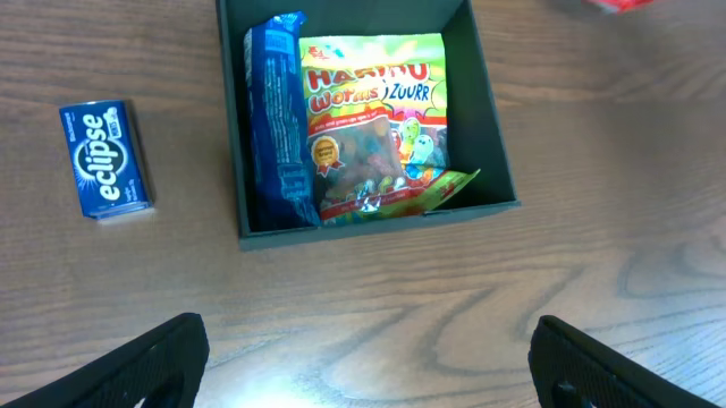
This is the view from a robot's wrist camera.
Q: If you faced the camera, which of your ears, right or left, would be farther from the blue Eclipse gum pack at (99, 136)?
A: left
Q: With respect to the blue Eclipse gum pack, does a leftward slide of the gripper in the camera image move it toward it or away from it?
A: toward it
